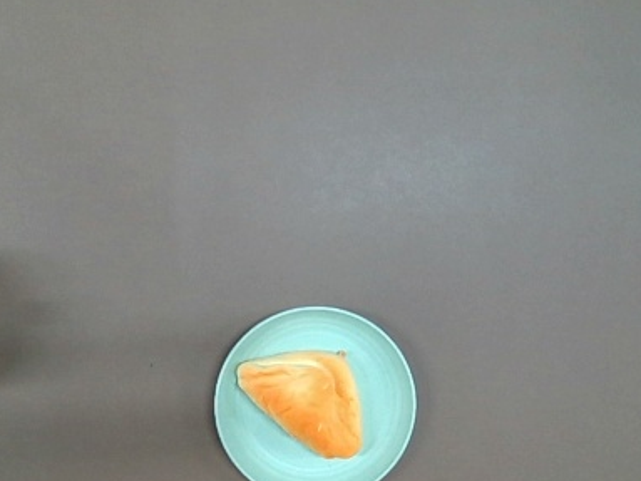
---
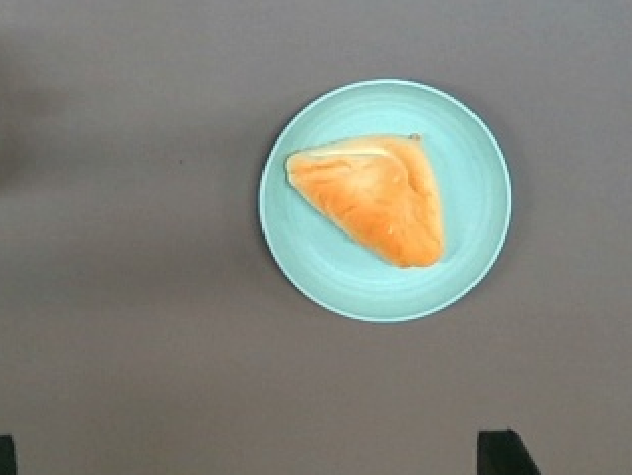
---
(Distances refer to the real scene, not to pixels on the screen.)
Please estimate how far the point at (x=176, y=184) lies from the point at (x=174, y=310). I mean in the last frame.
110 mm
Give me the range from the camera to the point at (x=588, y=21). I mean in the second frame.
597 mm
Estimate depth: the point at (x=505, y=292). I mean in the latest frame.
662 mm
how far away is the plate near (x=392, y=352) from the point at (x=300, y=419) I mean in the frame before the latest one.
113 mm
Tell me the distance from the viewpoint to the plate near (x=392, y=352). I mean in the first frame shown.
639 mm
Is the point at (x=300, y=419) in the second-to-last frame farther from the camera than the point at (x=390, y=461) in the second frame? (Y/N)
N
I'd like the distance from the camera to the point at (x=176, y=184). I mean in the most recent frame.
644 mm
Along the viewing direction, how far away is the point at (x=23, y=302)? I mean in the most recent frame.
679 mm
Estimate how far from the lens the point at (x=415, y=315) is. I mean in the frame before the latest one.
654 mm
